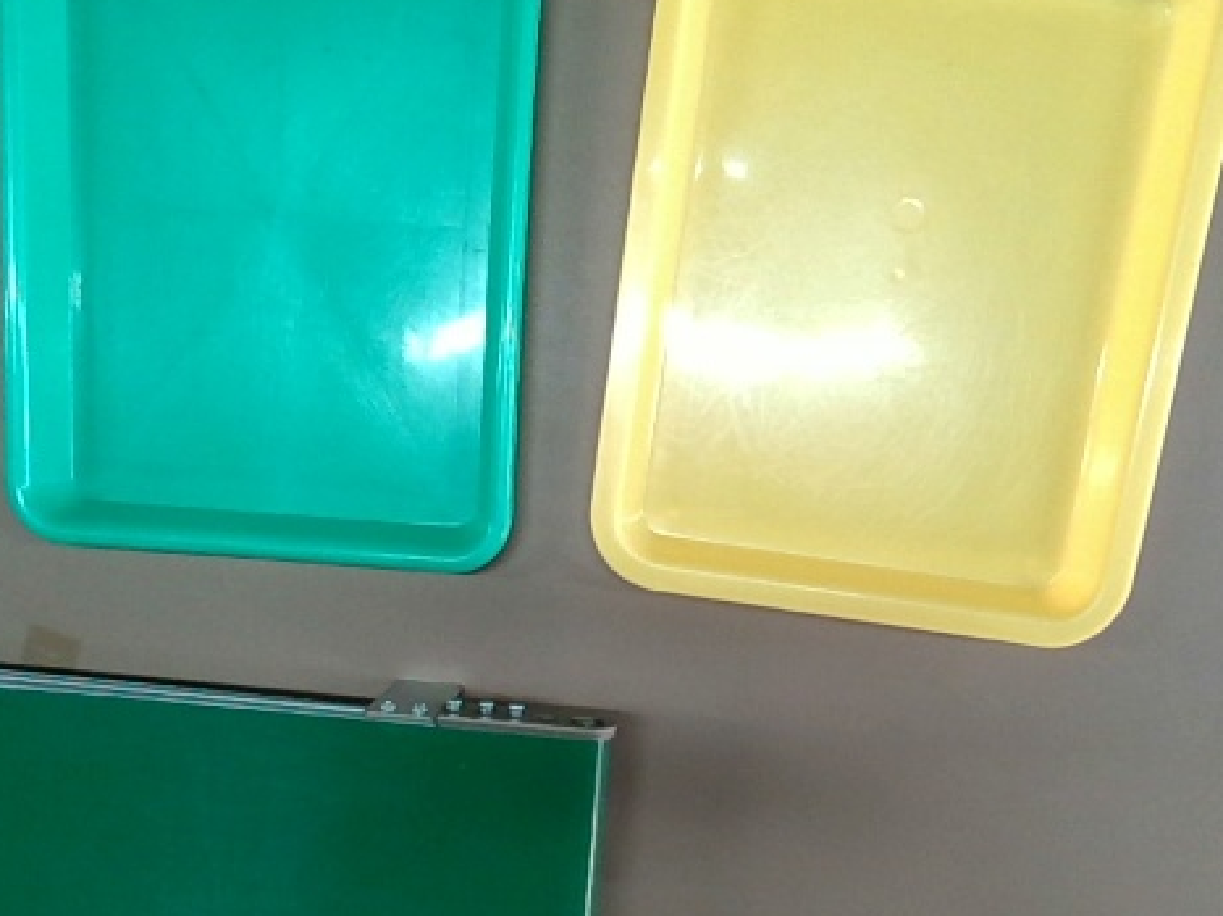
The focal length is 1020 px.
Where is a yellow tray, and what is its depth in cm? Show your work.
Pixel: (930, 177)
Opposite edges: (627, 234), (1189, 309)
Apparent size = √((1189 − 627)² + (309 − 234)²) = 567 px
Real size ≈ 26.4 cm
Distance from the camera = focal length × real size ÷ apparent size = 1020 × 26.4 ÷ 567 = 47.5 cm
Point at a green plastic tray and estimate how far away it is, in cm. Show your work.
Pixel: (266, 164)
Opposite edges: (3, 266), (523, 266)
Apparent size = 523 − 3 = 520 px
Real size ≈ 25.2 cm
Distance from the camera = focal length × real size ÷ apparent size = 1020 × 25.2 ÷ 520 = 49.4 cm
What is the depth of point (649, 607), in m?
0.525
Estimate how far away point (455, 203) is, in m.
0.497
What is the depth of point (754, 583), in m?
0.500
